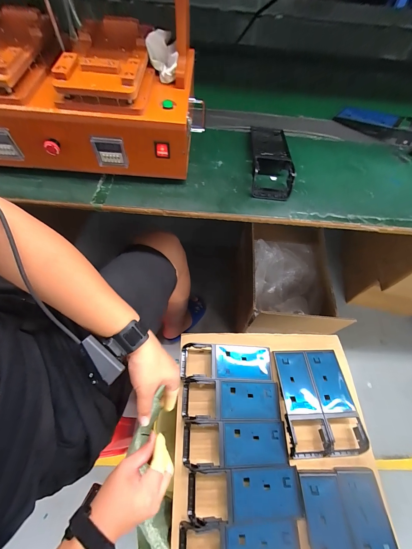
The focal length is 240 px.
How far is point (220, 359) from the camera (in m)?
0.531
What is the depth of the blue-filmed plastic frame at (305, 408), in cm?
52.0
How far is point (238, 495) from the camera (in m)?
0.428
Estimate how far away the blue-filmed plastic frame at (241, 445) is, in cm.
47.7
